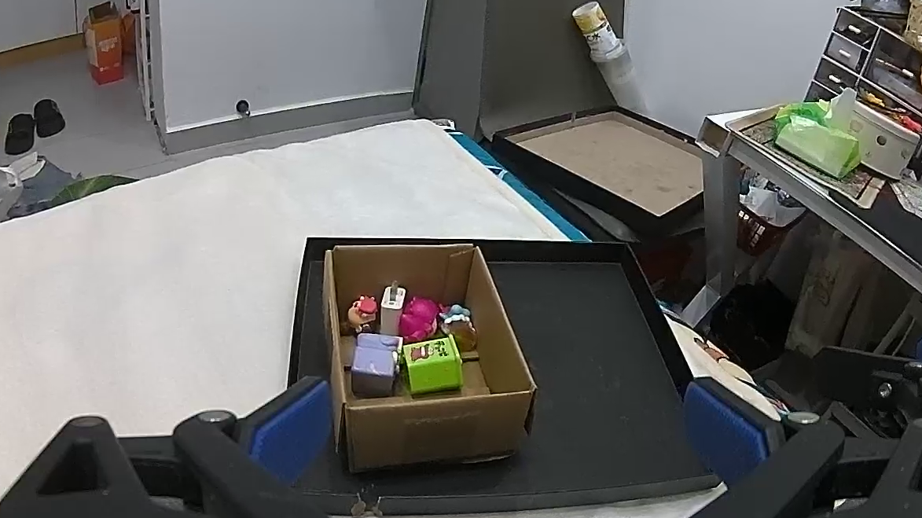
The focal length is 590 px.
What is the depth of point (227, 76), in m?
1.63
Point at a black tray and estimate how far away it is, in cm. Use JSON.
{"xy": [610, 371], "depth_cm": 63.1}
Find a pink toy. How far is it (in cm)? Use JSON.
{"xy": [418, 321], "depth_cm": 57.6}
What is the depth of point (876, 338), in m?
0.85
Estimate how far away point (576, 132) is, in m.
1.18
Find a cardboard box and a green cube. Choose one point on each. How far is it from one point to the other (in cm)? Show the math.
Cardboard box: at (487, 416), depth ≈ 45.3 cm
Green cube: at (435, 367), depth ≈ 52.4 cm
Offset in the image plane ≈ 5.6 cm
Depth offset = 52.4 − 45.3 = 7.1 cm
Straight-line distance = √(offset in the image plane² + depth offset²) = √(5.6² + 7.1²) = 9.0 cm
